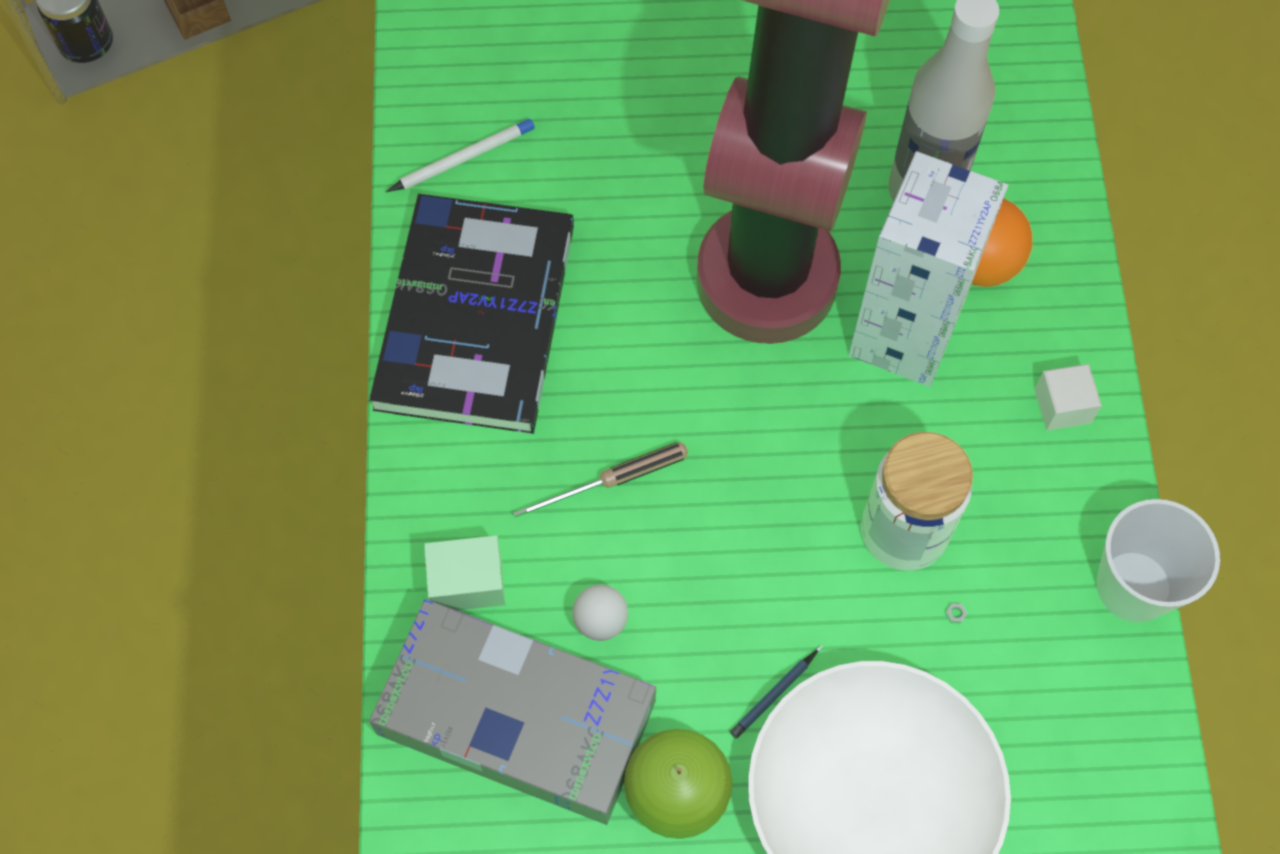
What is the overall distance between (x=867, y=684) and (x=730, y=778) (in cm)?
11.9

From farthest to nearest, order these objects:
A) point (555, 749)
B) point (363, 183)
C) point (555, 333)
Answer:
point (363, 183) > point (555, 333) > point (555, 749)

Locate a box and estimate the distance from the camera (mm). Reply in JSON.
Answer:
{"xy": [924, 267], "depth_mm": 1171}

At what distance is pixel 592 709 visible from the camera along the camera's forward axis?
1179 mm

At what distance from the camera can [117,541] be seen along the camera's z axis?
2.023 meters

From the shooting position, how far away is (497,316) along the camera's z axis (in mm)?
1322

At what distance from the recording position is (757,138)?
1138 millimetres

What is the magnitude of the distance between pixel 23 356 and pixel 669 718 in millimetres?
1222

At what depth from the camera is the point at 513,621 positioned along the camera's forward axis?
1.247 metres

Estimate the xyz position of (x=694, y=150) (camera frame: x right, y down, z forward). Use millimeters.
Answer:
(44, -224, 1404)

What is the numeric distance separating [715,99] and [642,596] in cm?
43.1

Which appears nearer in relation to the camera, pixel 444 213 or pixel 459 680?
pixel 459 680

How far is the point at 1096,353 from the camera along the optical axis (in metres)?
1.332

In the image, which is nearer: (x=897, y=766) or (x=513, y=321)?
(x=897, y=766)

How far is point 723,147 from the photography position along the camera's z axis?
3.772ft

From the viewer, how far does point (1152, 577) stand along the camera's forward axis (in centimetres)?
125.6

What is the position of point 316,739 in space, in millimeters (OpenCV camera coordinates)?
(-361, 349, 1930)

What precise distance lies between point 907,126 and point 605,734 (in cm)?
50.4

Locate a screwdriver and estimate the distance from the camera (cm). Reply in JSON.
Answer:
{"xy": [623, 472], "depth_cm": 127.8}
